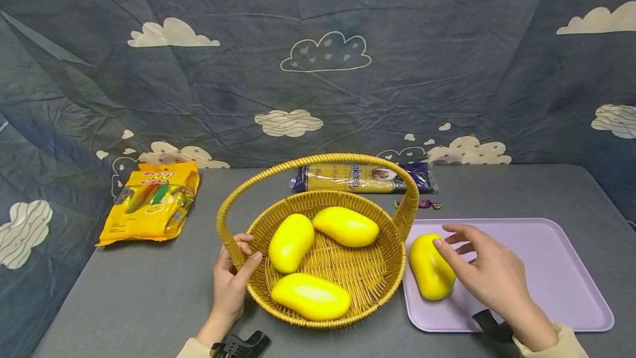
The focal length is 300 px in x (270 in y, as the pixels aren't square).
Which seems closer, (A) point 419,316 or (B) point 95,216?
(A) point 419,316

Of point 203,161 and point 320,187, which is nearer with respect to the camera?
point 320,187

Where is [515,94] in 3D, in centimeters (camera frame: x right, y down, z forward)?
(33.4, -15.9, 51.4)

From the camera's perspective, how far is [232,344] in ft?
1.326

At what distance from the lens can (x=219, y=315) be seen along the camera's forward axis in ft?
1.343

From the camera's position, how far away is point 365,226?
508mm

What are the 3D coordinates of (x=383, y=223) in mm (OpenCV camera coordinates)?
(109, 83, 502)

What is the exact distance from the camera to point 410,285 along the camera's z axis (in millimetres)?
476

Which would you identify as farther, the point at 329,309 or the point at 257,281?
the point at 257,281

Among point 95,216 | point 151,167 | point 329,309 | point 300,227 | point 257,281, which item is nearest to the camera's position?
point 329,309

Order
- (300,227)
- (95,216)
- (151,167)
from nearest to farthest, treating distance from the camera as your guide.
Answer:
(300,227) < (95,216) < (151,167)

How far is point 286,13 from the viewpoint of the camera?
0.420 meters

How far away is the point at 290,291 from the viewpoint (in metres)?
0.435

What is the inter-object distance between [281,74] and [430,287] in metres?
0.435

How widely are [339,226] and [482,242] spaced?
0.224 m

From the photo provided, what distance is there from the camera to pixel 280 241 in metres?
0.496

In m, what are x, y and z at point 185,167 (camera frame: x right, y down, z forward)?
(-0.280, -0.026, 0.661)

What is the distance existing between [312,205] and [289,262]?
0.124 meters

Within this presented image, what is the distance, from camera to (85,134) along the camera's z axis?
0.589 metres

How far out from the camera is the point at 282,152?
0.660m

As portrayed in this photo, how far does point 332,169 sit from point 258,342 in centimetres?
37.5

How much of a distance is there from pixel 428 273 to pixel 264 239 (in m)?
0.274

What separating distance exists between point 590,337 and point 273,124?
62.9cm
